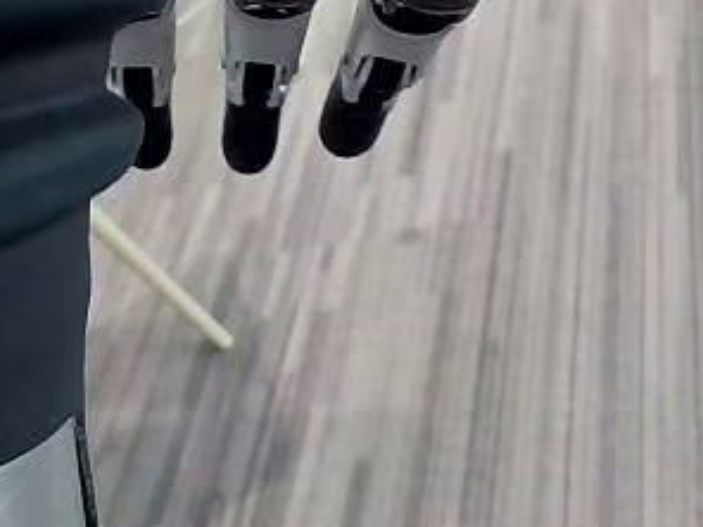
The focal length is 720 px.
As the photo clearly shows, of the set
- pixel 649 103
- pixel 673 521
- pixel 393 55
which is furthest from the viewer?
pixel 649 103

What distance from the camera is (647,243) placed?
93.6cm

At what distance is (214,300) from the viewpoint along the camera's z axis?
3.826 feet

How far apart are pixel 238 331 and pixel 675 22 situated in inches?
28.95

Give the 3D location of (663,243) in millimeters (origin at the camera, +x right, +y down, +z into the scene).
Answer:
(341, -19, 928)

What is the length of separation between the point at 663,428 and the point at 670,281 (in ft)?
0.59

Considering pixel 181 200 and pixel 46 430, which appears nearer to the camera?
pixel 46 430

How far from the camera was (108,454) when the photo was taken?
3.411 feet

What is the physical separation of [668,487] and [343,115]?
0.68m

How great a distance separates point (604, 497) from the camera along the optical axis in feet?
2.49

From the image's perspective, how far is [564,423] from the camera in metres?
0.82

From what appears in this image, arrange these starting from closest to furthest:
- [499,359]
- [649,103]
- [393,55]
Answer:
[393,55] < [499,359] < [649,103]

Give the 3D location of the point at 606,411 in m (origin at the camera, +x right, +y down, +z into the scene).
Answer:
(0.255, 0.155, 0.817)

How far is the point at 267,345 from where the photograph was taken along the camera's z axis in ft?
3.47

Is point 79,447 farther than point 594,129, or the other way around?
point 594,129

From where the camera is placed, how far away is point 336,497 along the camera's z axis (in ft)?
2.81

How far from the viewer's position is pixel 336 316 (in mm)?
1043

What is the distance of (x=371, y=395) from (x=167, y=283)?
1.029 feet

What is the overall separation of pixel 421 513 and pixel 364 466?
9.1 centimetres

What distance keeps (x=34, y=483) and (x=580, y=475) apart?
2.573 feet

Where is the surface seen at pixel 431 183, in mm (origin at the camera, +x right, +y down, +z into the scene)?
(110, -116, 1139)

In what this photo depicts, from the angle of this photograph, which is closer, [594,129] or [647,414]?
[647,414]

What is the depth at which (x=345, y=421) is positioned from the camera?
0.92m
